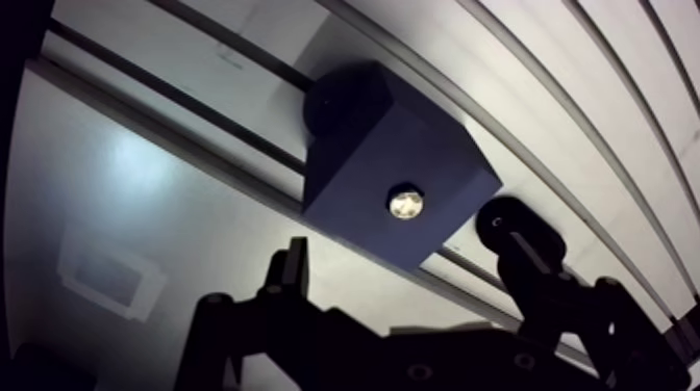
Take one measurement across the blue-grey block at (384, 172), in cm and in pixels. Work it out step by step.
Physical size: about 10.9 cm
Edges: (304, 110), (456, 228)
Apparent size = sqrt((456 - 304)^2 + (228 - 110)^2) = 192 px
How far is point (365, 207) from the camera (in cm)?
19.8
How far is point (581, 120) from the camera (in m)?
0.25
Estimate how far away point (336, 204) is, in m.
0.20
